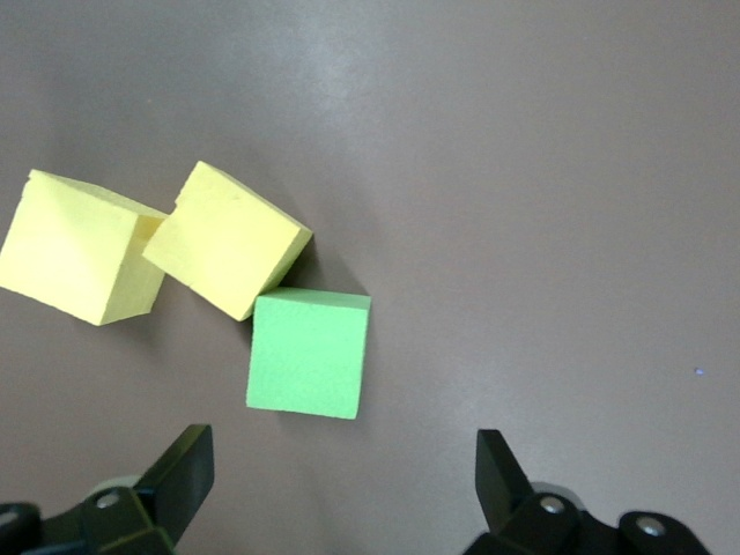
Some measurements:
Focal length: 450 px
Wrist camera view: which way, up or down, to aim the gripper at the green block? up
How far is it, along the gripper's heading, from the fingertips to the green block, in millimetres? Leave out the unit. 75
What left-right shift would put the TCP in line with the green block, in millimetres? left by 24
